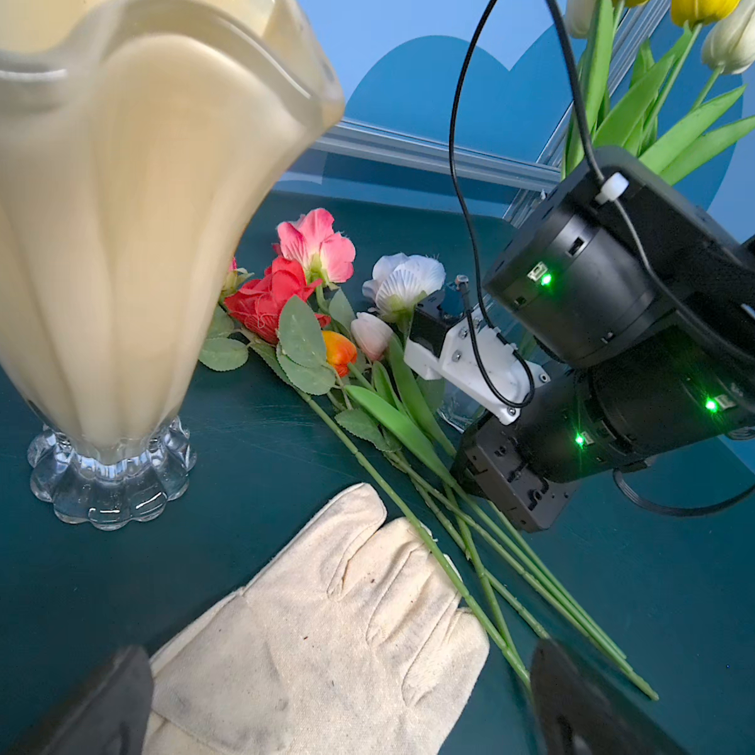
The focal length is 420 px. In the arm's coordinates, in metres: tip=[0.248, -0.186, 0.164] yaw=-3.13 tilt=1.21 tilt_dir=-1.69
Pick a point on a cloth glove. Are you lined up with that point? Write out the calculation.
Cloth glove: at (336, 659)
Going straight down, the gripper lands at: (240, 723)
Offset right in the picture ~ 0.048 m
Offset up in the picture ~ 0.029 m
Picture right, in the arm's axes = (cos(yaw), sin(yaw)) = (cos(-3.13), sin(-3.13)) = (-1.000, -0.012)
Picture up, in the arm's axes = (-sin(yaw), cos(yaw)) = (0.012, -1.000)
Move = offset right * picture right + offset up * picture up = 0.048 * (-1.000, -0.012) + 0.029 * (0.012, -1.000) = (-0.048, -0.030) m
Target = tip + move = (0.248, -0.186) + (-0.048, -0.030) = (0.200, -0.216) m
Distance to move = sqrt((-0.048)**2 + (-0.030)**2) = 0.057 m
Lined up (within 0.02 m)? 0.057 >= 0.02, so no
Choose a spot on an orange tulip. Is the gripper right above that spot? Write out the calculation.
Orange tulip: at (340, 350)
Going straight down, the gripper lands at: (240, 723)
Offset right in the picture ~ 0.039 m
Offset up in the picture ~ 0.230 m
Picture right, in the arm's axes = (cos(yaw), sin(yaw)) = (cos(-3.13), sin(-3.13)) = (-1.000, -0.012)
Picture up, in the arm's axes = (-sin(yaw), cos(yaw)) = (0.012, -1.000)
Move = offset right * picture right + offset up * picture up = 0.039 * (-1.000, -0.012) + 0.230 * (0.012, -1.000) = (-0.036, -0.230) m
Target = tip + move = (0.248, -0.186) + (-0.036, -0.230) = (0.212, -0.416) m
Distance to move = sqrt((-0.036)**2 + (-0.230)**2) = 0.233 m
Lined up (within 0.02 m)? 0.233 >= 0.02, so no
